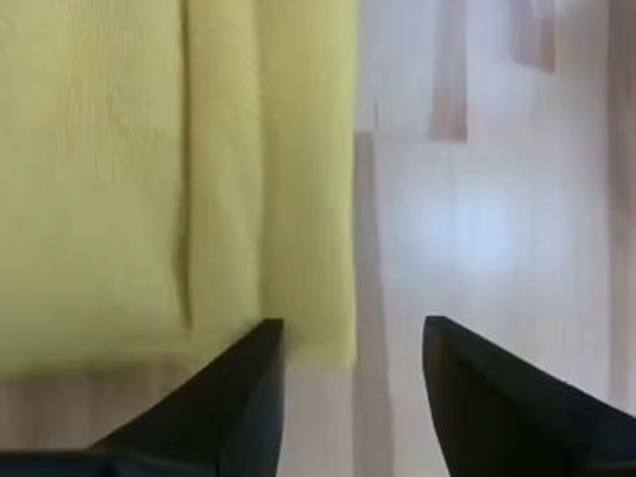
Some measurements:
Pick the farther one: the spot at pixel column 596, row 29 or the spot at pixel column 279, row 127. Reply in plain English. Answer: The spot at pixel column 596, row 29 is the more distant one.
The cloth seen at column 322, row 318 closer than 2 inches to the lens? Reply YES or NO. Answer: NO
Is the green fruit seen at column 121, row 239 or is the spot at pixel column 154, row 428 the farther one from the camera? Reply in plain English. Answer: I'd need a view that shows the green fruit, and this one doesn't.
